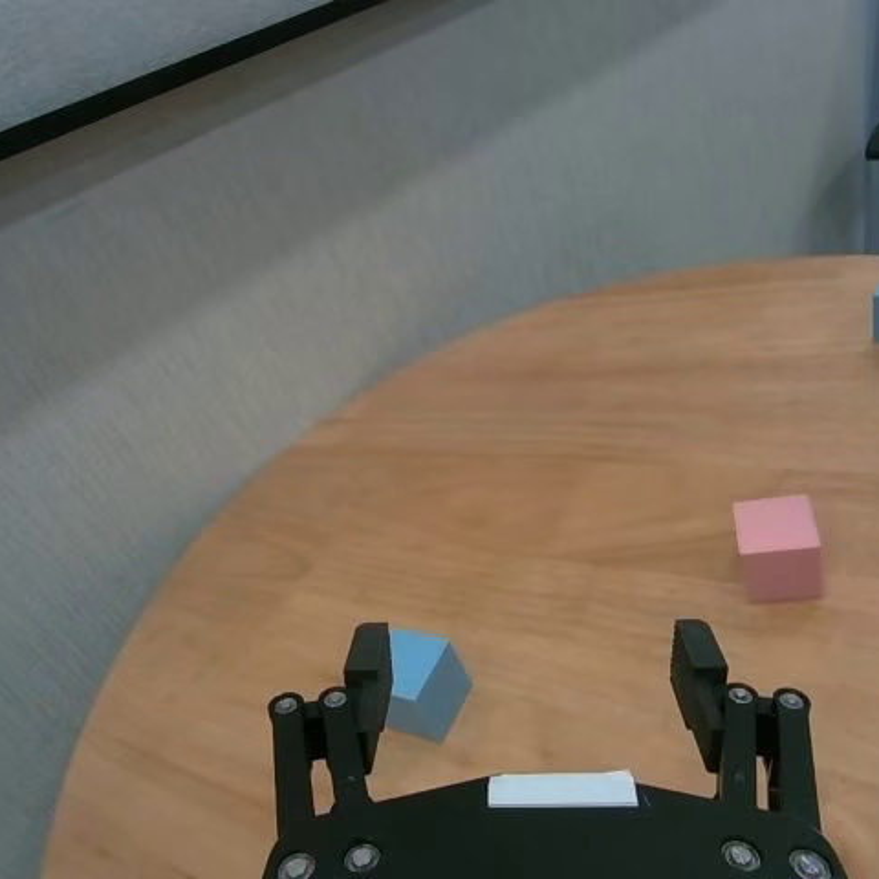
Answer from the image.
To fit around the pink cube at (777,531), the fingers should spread 29 mm.
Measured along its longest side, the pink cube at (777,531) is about 41 mm.
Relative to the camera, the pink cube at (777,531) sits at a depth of 284 mm.
